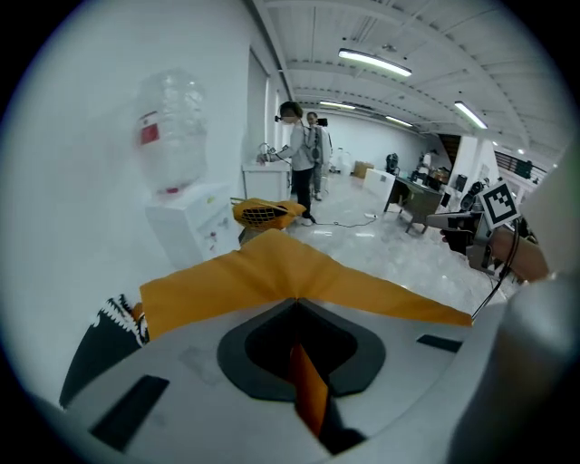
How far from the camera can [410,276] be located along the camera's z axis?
1.16 m

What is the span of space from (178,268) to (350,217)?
89.01 inches

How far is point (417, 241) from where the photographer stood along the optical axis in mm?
1686

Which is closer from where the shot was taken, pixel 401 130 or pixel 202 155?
pixel 202 155

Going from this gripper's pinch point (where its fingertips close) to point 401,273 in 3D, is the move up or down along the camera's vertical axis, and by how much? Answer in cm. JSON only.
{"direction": "down", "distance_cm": 37.6}

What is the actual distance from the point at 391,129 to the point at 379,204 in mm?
4201

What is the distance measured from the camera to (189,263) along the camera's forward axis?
0.56 meters

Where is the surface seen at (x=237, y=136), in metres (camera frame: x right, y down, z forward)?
(-0.534, -0.938, 1.120)

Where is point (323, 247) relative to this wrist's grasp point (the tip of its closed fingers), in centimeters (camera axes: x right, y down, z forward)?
(34.2, 11.6, 141.7)

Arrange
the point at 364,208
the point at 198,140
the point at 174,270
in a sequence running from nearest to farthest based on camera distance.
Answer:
the point at 198,140 < the point at 174,270 < the point at 364,208

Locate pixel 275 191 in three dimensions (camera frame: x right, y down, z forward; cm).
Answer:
(-20.1, -46.4, 149.8)

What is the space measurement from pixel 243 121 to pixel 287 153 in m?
0.58

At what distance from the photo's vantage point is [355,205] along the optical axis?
2.66 m

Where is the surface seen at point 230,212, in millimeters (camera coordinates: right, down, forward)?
(-330, -108, 686)

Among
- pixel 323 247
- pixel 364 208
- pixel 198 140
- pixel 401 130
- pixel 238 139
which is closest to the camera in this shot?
pixel 198 140

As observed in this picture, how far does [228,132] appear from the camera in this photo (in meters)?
0.96

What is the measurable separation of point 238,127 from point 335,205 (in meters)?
2.09

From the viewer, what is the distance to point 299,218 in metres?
1.99

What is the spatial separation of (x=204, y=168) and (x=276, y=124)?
3226 millimetres

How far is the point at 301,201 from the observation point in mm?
1772

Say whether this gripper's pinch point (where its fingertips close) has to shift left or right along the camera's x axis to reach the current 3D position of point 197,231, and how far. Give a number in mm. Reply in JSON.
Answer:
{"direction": "left", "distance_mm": 372}

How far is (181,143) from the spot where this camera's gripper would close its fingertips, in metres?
0.59

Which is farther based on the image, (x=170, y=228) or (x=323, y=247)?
(x=323, y=247)

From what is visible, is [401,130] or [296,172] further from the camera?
[401,130]

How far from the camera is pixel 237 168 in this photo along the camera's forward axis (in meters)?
1.26

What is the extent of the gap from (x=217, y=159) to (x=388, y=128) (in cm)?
646.1

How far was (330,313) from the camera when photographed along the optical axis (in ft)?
0.27
